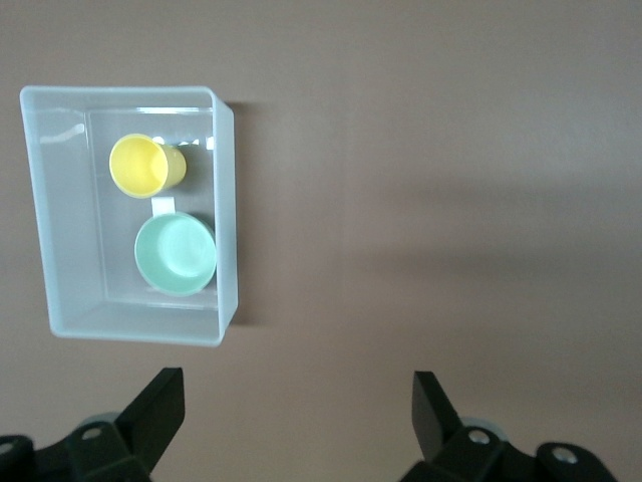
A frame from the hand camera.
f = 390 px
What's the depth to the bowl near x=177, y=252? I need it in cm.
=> 59 cm
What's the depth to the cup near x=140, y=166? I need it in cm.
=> 53 cm
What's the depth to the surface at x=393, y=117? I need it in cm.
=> 53 cm
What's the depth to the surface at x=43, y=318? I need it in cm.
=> 63 cm
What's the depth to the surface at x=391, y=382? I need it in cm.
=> 61 cm
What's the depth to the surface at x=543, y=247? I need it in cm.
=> 55 cm
